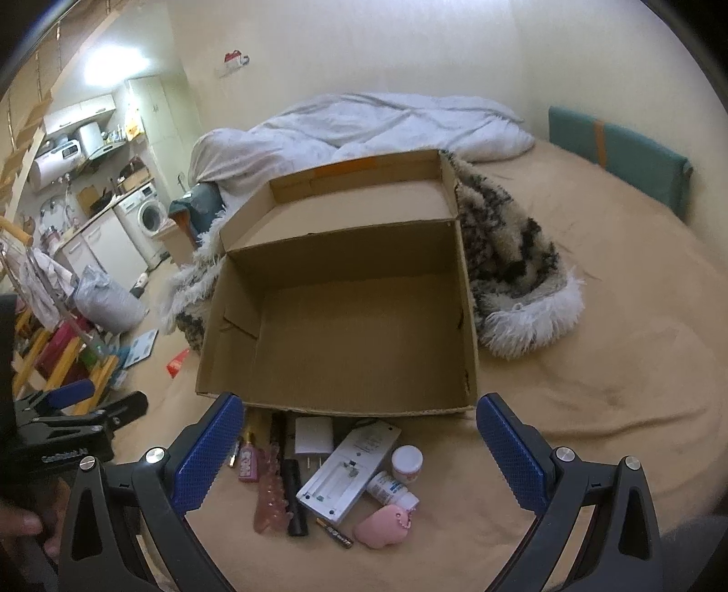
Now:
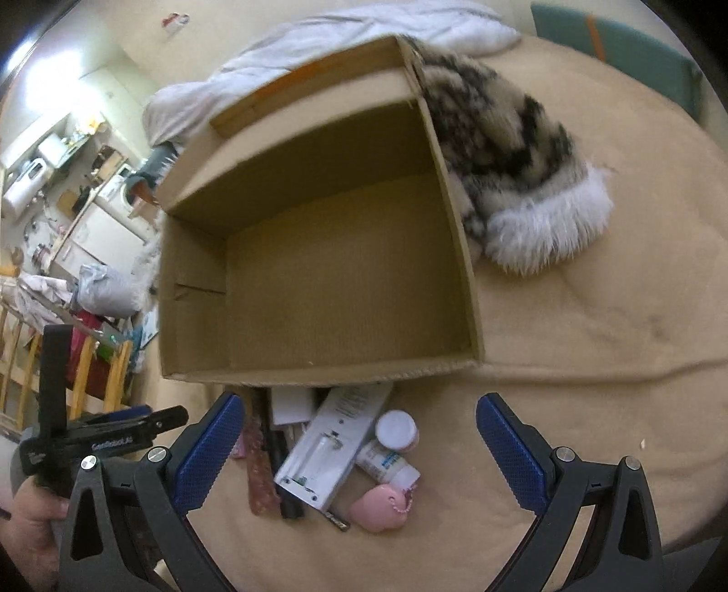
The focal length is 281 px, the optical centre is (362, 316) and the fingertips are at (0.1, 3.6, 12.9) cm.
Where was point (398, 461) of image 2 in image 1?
[402, 489]
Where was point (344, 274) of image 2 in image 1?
[367, 343]
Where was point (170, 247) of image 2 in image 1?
[223, 284]
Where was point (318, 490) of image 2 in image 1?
[335, 506]
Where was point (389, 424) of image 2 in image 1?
[402, 454]
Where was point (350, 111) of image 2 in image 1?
[401, 219]
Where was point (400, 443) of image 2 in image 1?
[410, 469]
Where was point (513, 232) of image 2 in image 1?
[504, 326]
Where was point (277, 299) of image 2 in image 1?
[306, 353]
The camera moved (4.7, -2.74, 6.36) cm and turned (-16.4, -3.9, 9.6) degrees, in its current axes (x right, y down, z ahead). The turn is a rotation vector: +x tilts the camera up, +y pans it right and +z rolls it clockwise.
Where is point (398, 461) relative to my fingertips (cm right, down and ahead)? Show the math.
In image 1: (402, 489)
Lens distortion: too large to triangulate
Depth by eye ≈ 18.6 cm
Right of the camera ≈ 2.7 cm
Down from the camera ≈ 10.7 cm
From the fingertips = (right, down, depth) − fingertips = (2.7, 10.7, 18.6) − (0.1, 3.6, 12.9) = (2.6, 7.1, 5.7) cm
If I closed now, would that point be between the fingertips? no
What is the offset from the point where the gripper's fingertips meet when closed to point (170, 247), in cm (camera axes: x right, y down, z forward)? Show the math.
In image 1: (223, 284)
Lens distortion: too large to triangulate
Depth by eye ≈ 24.7 cm
Right of the camera ≈ -20.9 cm
Down from the camera ≈ -7.4 cm
From the fingertips = (right, down, depth) − fingertips = (-20.9, -7.4, 24.7) − (0.1, 3.6, 12.9) = (-21.0, -11.0, 11.8) cm
If I closed now, would that point be between the fingertips? no
